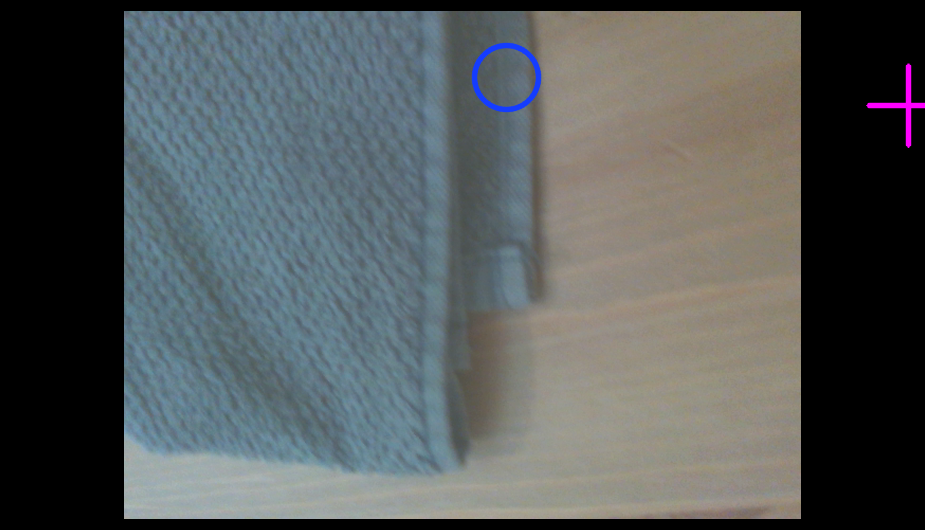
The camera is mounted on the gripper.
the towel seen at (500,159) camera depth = 173 mm
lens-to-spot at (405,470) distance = 186 mm
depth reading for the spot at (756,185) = 151 mm
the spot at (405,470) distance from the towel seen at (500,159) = 93 mm
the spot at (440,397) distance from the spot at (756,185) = 96 mm
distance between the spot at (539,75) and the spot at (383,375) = 93 mm
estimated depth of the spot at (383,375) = 181 mm
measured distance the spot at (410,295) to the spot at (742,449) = 92 mm
